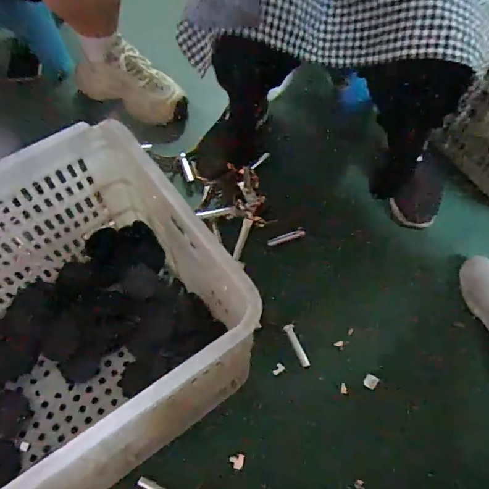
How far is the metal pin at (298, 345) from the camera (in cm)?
68.6
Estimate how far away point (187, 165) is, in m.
0.88
